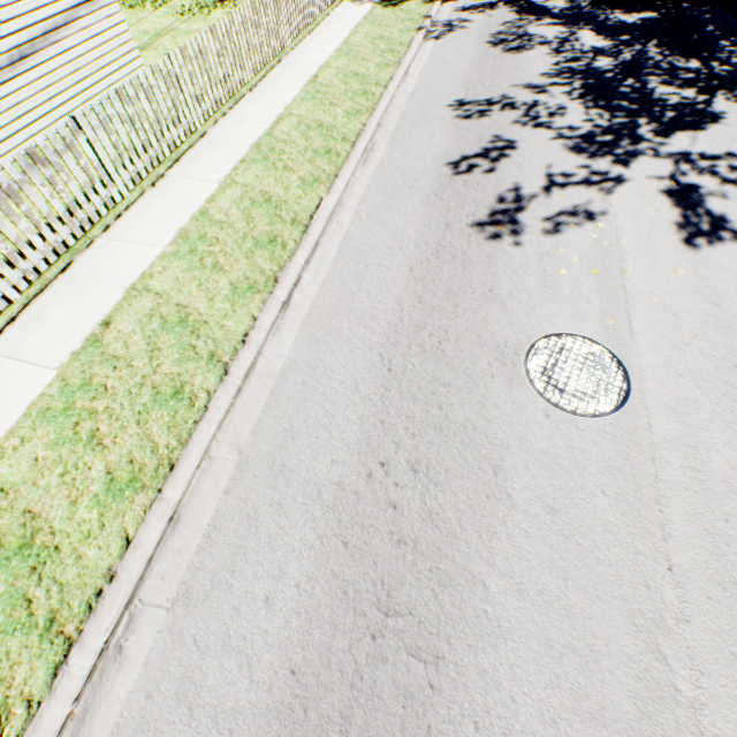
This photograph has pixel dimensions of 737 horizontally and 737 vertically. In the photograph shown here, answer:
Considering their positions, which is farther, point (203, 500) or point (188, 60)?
point (188, 60)

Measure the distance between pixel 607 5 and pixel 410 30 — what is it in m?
6.85

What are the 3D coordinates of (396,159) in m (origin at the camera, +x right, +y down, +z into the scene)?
(0.53, -3.93, 6.94)

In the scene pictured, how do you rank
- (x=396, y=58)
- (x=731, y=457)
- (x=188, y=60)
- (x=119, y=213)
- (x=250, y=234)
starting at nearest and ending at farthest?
(x=731, y=457), (x=250, y=234), (x=119, y=213), (x=188, y=60), (x=396, y=58)

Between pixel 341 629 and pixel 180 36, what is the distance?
15.7m

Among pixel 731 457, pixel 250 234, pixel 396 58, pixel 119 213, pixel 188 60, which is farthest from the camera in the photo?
pixel 396 58

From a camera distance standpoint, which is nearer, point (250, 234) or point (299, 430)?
point (299, 430)

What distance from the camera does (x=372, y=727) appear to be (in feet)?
8.63

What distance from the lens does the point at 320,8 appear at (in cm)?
1174

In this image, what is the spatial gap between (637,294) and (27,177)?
8.23m

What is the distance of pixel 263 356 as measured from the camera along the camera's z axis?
14.7 feet

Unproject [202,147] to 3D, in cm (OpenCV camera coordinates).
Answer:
(-323, -428, 714)

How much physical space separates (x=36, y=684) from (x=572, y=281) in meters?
6.73

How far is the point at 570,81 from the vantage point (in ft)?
28.4

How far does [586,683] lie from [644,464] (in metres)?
1.98

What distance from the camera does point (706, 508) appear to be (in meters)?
3.38

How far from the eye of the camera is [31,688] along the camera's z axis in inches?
107

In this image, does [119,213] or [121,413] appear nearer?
[121,413]

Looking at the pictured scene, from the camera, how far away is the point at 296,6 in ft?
34.0

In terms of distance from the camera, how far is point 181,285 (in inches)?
198

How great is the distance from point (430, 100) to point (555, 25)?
634cm

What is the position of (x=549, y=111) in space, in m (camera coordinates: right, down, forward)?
(3.86, -5.48, 7.85)

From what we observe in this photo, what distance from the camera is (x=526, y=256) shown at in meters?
5.34
